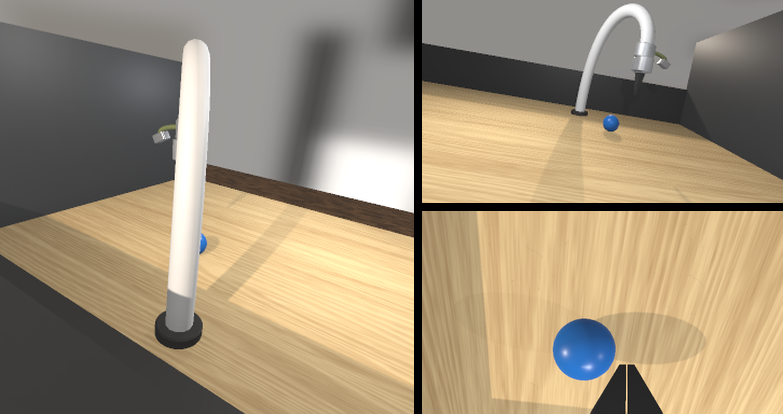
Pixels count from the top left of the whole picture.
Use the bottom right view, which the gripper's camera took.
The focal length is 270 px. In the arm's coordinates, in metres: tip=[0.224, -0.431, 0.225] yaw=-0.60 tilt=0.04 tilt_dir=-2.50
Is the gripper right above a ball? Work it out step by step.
Ball: at (584, 349)
Spot straight below the gripper: (629, 285)
Error right in the image ≈ -0.042 m
Error up in the image ≈ -0.045 m
Image right, in the arm's axes = (cos(yaw), sin(yaw)) = (cos(-0.60), sin(-0.60)) = (0.825, -0.565)
Image up, in the arm's axes = (-sin(yaw), cos(yaw)) = (0.565, 0.825)
Move = error right · image right + error up · image up = -0.042 · (0.825, -0.565) + (-0.045) · (0.565, 0.825) = (-0.060, -0.013) m
Goal = tip + move = (0.224, -0.431) + (-0.060, -0.013) = (0.164, -0.444) m
Length of the move = √((-0.060)² + (-0.013)²) = 0.061 m
Lined up (within 0.02 m)? 0.061 ≥ 0.02, so no
